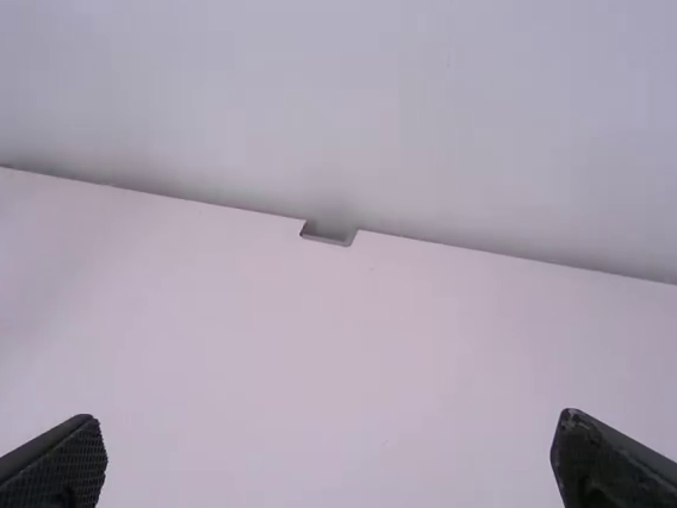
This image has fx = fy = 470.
Query: Is the spot at pixel (534, 448) or the spot at pixel (405, 187) the nearer one?
Result: the spot at pixel (534, 448)
Query: Is the spot at pixel (485, 410) in excess of 30 cm from the lens? (yes/no)
Result: yes
Query: How far into the scene is the spot at pixel (482, 74), counting from the camera, in centimeters?
Result: 41.3 cm
Query: How far does the spot at pixel (30, 5) lie from the point of view of this shot, in centimeters?
Result: 51.5 cm
Query: Estimate how far the spot at pixel (309, 61) lies from the spot at pixel (485, 410) in the physical scene. Report lengths in centimeters.
Result: 35.8 cm
